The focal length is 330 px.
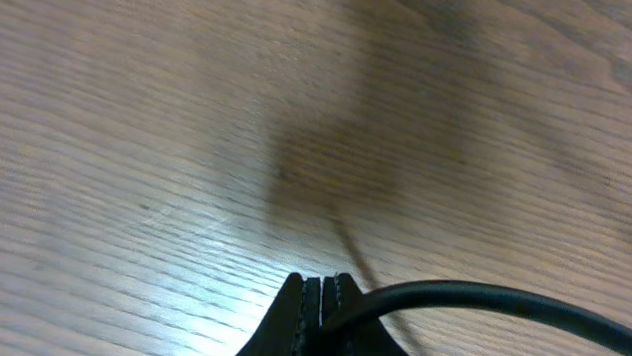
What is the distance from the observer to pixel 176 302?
0.133m

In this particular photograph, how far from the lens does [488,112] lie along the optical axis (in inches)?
5.18

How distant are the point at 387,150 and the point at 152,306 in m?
0.115

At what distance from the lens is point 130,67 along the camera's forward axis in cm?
12.7

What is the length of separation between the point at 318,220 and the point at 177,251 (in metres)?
0.059

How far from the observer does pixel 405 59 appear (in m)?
0.129

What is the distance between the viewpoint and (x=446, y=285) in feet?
0.431

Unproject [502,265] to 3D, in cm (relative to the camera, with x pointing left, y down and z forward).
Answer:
(-7.9, 3.7, 13.6)

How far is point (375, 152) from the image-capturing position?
0.431ft

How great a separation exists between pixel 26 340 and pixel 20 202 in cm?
5.7

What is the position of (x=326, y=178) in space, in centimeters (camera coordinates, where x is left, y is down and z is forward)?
(-0.4, 0.0, 13.1)

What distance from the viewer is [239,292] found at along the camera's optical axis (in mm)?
134

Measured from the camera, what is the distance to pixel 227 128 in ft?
0.424

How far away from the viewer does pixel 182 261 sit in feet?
0.433

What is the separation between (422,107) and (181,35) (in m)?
0.099

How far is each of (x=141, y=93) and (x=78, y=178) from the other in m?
0.042

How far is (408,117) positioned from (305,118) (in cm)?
4.2

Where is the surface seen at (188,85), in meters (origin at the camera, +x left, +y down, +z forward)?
(0.050, -0.036, 0.128)
